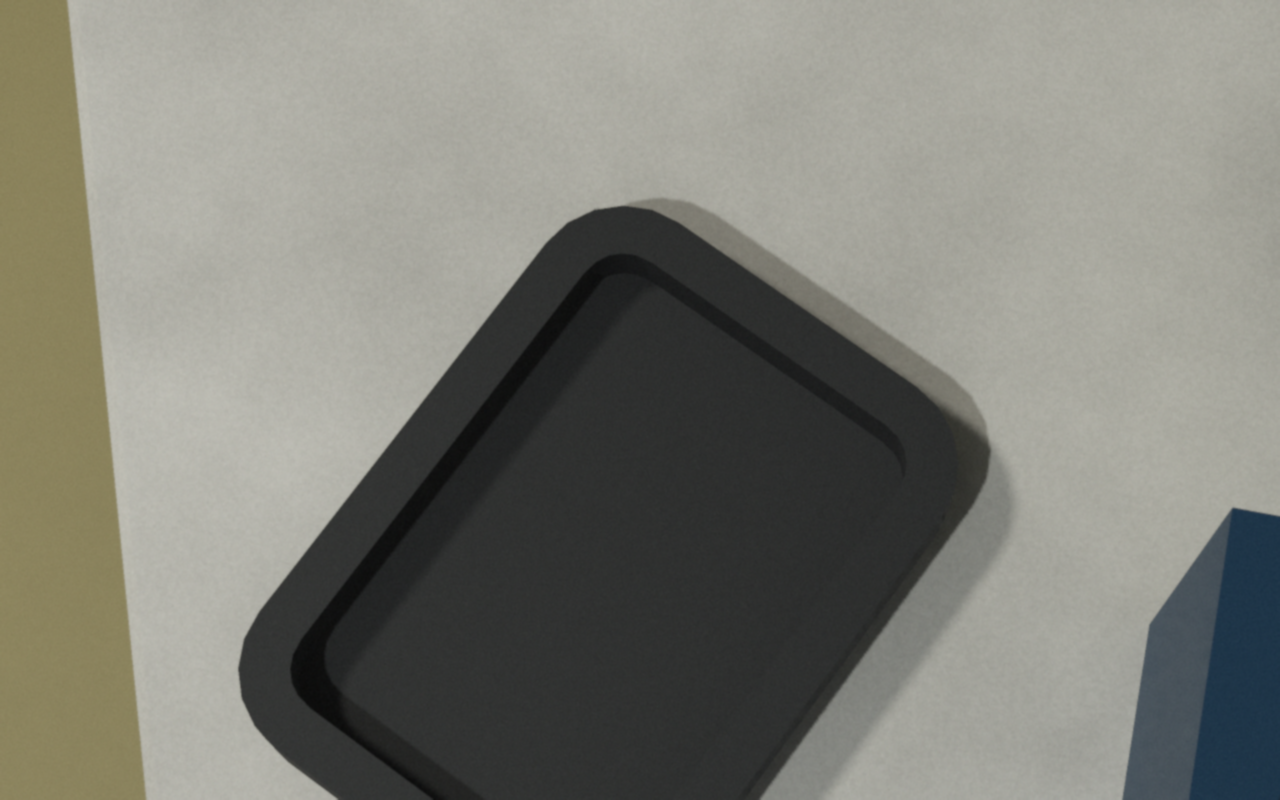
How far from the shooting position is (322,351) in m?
0.472

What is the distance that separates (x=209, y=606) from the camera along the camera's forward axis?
0.462 meters

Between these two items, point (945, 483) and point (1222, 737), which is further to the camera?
point (945, 483)

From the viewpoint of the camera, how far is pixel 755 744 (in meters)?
0.442

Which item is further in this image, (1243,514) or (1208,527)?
(1208,527)

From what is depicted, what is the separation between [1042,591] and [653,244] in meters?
0.077

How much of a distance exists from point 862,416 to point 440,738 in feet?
0.256

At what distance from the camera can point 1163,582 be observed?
18.10 inches

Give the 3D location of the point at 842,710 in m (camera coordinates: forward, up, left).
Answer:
(0.456, -0.046, -0.030)

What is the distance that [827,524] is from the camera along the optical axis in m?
0.460

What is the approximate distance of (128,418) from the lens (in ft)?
1.541

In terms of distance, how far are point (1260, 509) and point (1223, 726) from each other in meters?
0.090

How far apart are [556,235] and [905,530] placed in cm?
6.8

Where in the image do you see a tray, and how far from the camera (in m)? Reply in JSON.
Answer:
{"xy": [604, 541], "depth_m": 0.460}

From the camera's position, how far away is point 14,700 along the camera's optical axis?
3.551ft

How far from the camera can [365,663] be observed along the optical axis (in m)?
0.456

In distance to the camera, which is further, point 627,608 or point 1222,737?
point 627,608

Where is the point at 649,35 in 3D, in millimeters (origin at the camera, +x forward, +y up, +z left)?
(484, 57, -1)
